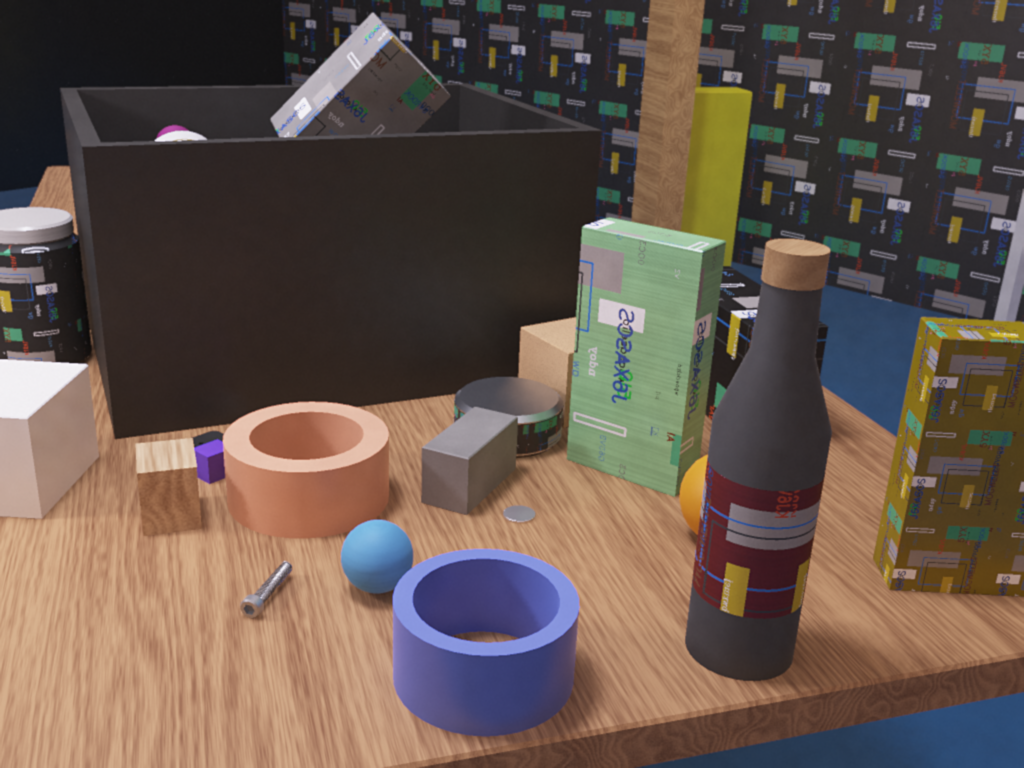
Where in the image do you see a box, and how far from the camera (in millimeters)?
[643,351], 737 millimeters

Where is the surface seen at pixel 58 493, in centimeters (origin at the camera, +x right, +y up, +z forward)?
(-30.5, -7.4, 71.5)

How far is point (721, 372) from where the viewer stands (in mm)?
860

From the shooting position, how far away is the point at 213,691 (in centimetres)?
54.5

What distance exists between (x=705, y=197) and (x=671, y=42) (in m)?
0.497

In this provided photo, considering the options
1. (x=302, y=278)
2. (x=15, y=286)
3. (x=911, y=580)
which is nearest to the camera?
(x=911, y=580)

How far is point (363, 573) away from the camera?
610 millimetres

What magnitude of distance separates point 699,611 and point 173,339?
44.6cm

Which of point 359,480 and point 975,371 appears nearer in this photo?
point 975,371

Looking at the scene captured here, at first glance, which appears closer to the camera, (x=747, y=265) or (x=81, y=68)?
(x=747, y=265)

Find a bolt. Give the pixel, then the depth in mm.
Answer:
[264,591], 613 mm

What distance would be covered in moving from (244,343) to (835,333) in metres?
2.405

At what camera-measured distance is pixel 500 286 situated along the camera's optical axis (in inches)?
35.15

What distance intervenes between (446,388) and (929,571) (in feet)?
1.372

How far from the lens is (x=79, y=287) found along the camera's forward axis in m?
0.918

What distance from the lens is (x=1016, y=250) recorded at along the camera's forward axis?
9.709 ft

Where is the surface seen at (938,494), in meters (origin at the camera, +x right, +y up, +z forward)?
(0.253, -0.065, 0.631)

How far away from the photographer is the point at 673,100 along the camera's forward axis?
104.77 inches

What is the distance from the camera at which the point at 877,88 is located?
3115mm
